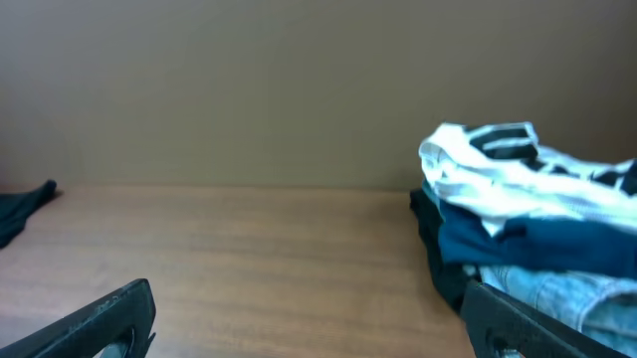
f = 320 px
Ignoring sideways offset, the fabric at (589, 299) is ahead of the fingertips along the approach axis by 4.9 inches.
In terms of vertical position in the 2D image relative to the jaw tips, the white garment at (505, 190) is further up.
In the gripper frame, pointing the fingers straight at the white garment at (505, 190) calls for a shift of 7.9 inches right and 3.2 inches down.
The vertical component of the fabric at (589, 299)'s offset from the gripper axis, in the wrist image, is 4.9 inches down.
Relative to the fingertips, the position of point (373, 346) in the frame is lower.
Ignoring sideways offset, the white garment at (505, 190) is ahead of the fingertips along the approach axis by 9.2 inches.
